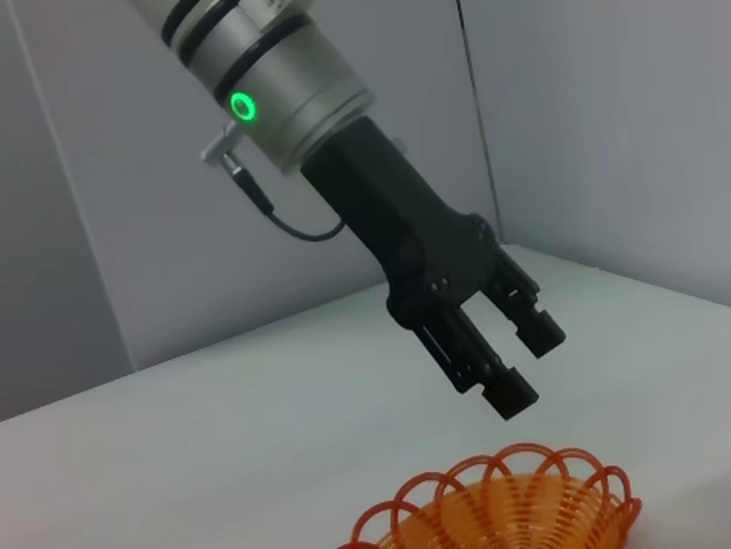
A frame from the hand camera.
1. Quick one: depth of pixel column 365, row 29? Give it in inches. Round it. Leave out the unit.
36
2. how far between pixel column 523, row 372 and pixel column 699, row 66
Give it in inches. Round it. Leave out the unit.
10
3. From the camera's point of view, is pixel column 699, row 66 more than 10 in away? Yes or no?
Yes.
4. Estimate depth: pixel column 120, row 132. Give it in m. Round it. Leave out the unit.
0.86
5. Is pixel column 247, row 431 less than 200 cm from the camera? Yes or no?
Yes.
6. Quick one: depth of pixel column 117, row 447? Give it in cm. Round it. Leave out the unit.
74
